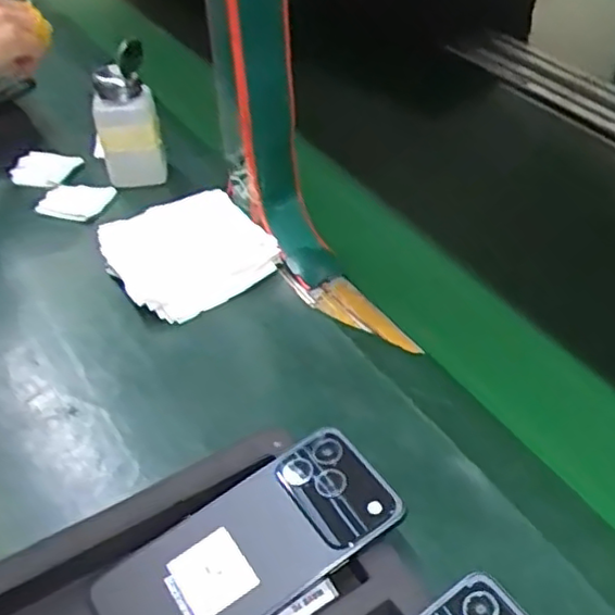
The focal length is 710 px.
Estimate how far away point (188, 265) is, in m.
0.553
